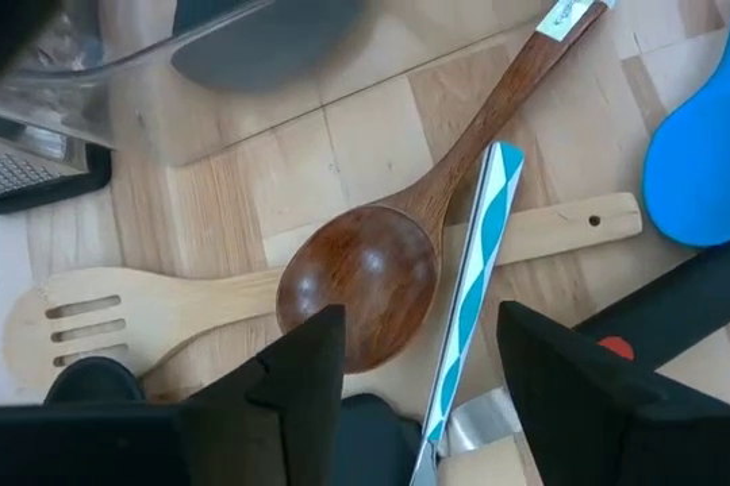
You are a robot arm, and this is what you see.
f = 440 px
Operator: From the viewpoint of someone standing in front of the camera but facing away from the lens, on which side, right or left, does the dark wooden spoon at <365, 281> sit relative to the pale slotted spatula at <129, 312>?
Robot: right
Operator: If the photo were rotated 180 degrees, which side of the dark wooden spoon at <365, 281> would the pale slotted spatula at <129, 312> be on, left or right?
Robot: right
